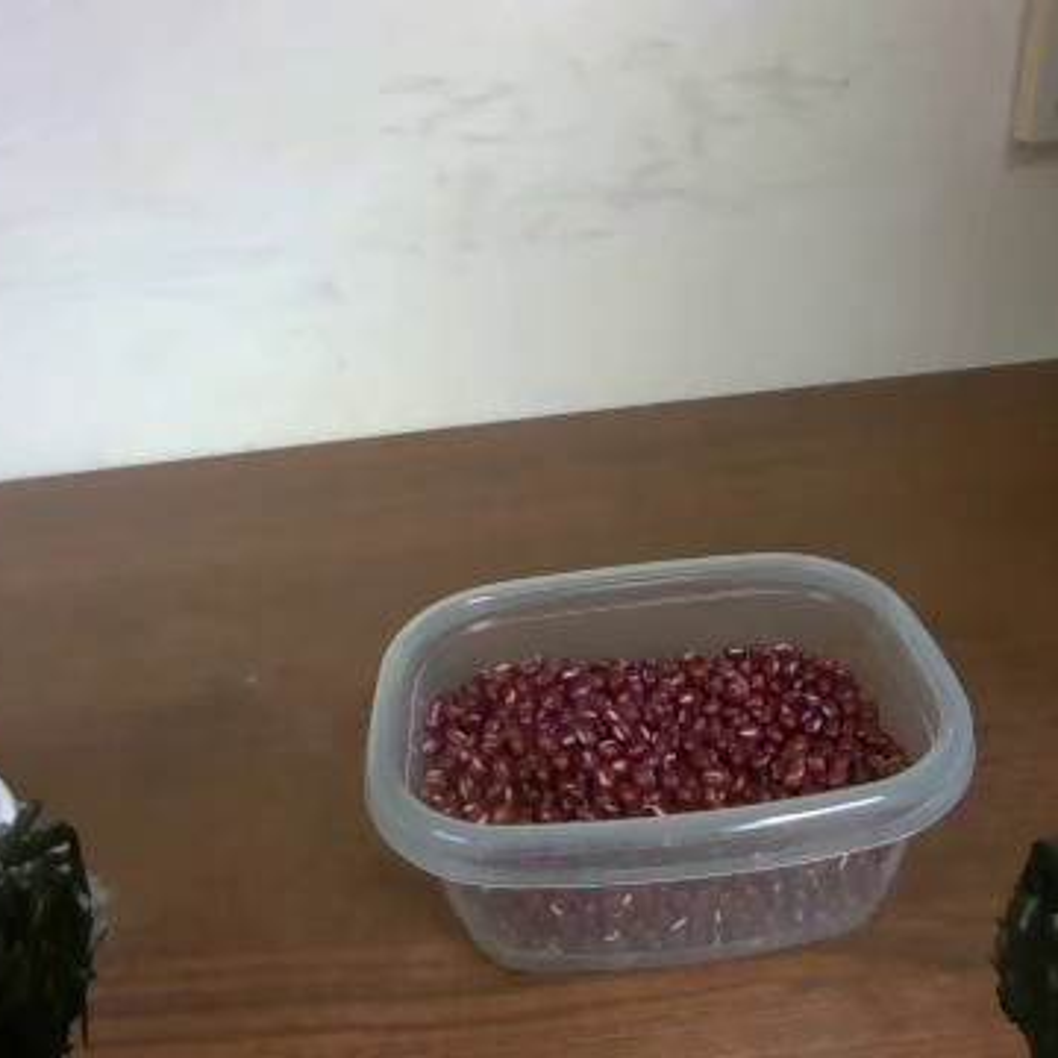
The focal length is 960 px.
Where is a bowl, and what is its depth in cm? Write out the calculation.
Location: (621, 894)
Edges: (365, 795), (970, 731)
Span in pixels = sqrt((970 - 365)^2 + (795 - 731)^2) = 608 px
Physical span ≈ 15.3 cm
Depth = focal length * physical span / span in pixels = 960 * 15.3 / 608 = 24.2 cm
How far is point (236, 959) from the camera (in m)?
0.288
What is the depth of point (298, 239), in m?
0.560
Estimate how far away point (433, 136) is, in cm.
53.7
